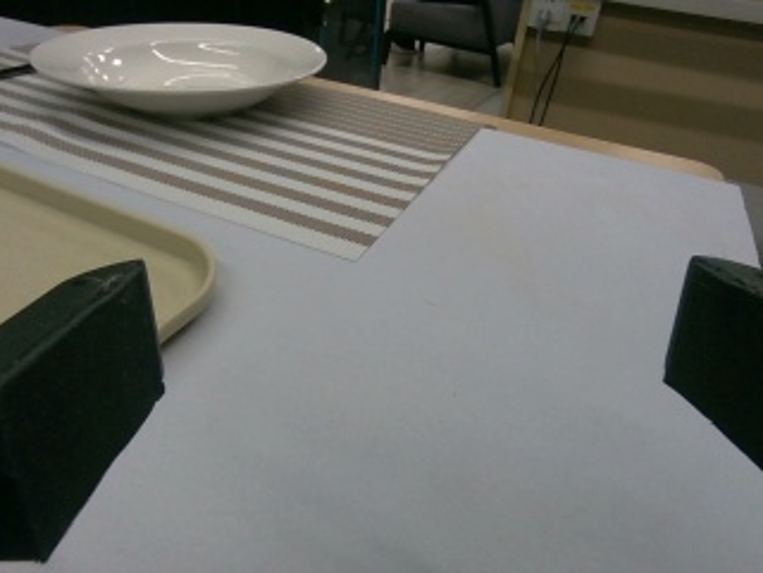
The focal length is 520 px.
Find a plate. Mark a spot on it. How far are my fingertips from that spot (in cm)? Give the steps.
Where the fingertips would meet: at (416, 316), depth ≈ 11.2 cm
Plate: at (168, 68), depth ≈ 44.7 cm
Forward = object depth - fingertip depth = 44.7 - 11.2 = 33.5 cm
Right of the fingertips ≈ -18.9 cm
Down from the fingertips ≈ -19.5 cm
Straight-line distance = √(forward² + right² + down²) = √(33.5² + (-18.9)² + (-19.5)²) = 43.1 cm
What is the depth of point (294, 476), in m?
0.15
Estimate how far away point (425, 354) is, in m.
0.20
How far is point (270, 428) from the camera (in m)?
0.17
